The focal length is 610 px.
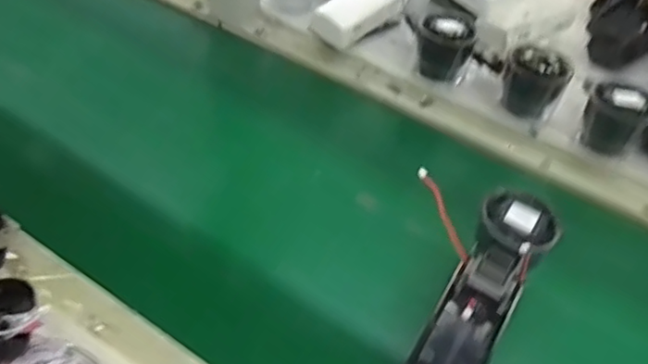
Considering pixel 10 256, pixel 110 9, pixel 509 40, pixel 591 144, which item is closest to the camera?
pixel 10 256

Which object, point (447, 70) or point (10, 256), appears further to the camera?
point (447, 70)

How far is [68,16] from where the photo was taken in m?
0.698

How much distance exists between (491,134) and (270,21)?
0.255m

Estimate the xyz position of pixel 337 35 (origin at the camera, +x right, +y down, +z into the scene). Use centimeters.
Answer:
(1.3, -14.5, 59.4)

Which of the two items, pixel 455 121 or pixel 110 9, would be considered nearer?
pixel 455 121

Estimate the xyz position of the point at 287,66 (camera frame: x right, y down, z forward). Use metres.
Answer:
(-0.040, -0.127, 0.658)

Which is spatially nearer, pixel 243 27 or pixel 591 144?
pixel 591 144

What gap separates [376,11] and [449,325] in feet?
1.047

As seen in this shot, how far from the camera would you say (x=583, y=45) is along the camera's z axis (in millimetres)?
635

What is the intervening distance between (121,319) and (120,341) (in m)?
0.017

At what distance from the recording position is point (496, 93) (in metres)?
0.582

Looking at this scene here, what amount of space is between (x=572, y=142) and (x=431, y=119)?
126mm

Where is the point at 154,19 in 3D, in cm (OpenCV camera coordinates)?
(-21.8, -20.8, 76.6)

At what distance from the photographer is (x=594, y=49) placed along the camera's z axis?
630 mm

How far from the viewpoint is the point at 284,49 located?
0.622m

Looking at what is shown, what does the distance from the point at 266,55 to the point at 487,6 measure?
0.241m

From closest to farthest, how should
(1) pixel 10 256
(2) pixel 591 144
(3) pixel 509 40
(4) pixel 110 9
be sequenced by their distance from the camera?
(1) pixel 10 256 → (2) pixel 591 144 → (3) pixel 509 40 → (4) pixel 110 9

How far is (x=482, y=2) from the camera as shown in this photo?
0.628m

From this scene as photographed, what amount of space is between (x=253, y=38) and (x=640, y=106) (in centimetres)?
36.8

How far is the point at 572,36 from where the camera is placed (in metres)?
0.642

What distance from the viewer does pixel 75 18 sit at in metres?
0.703

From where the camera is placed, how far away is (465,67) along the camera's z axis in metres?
0.589
